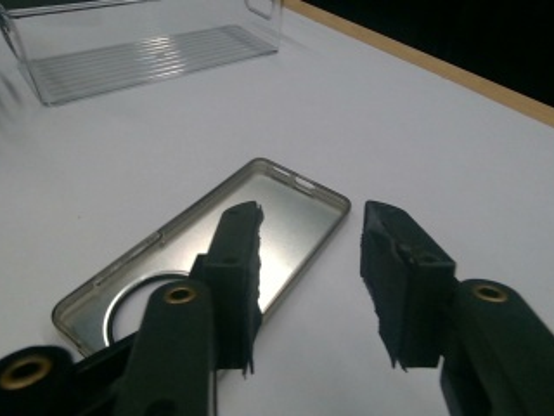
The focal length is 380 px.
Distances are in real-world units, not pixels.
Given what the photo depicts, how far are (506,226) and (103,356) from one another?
26.6 cm

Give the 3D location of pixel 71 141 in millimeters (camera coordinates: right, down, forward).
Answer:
(-152, -50, 279)

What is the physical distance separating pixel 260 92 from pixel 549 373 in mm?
338

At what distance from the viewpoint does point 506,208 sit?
267 millimetres

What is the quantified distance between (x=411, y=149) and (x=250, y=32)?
24.4 centimetres

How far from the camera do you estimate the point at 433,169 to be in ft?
0.96

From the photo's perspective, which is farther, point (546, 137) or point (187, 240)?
point (546, 137)

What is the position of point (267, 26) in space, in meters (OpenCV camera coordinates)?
(-0.010, -0.200, 0.415)

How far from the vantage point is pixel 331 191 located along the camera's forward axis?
0.26 m

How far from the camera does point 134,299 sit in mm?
192

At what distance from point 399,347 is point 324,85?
33.7 cm

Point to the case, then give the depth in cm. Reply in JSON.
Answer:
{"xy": [284, 217], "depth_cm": 24.2}

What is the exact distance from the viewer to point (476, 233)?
247 mm

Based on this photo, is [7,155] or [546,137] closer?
[7,155]

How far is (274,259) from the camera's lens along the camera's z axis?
21.8 centimetres

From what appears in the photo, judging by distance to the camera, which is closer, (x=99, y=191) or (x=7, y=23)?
(x=99, y=191)

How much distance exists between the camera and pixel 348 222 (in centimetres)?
24.4

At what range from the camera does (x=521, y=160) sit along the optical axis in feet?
1.03
